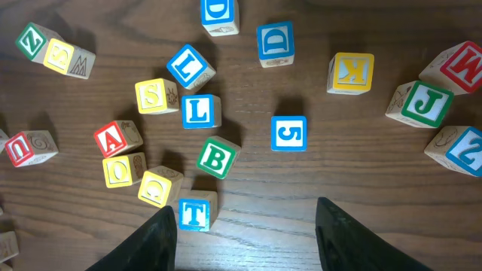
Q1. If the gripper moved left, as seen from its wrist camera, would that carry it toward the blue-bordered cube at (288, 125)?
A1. no

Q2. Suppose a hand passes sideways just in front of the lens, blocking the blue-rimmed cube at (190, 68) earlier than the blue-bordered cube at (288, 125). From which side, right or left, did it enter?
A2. left

